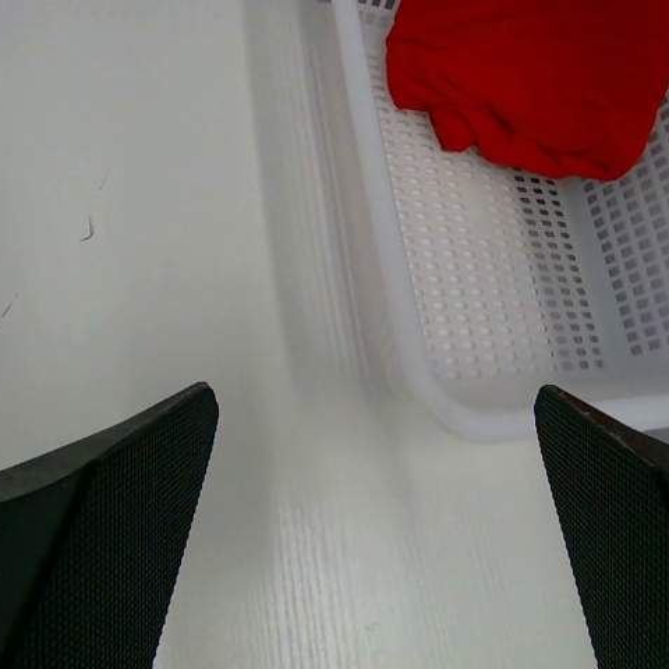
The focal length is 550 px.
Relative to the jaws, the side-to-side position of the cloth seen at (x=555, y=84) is twelve centimetres to the right.
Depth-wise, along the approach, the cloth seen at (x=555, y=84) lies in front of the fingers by thirty centimetres.
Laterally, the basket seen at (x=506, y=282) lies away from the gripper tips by nine centimetres to the right.
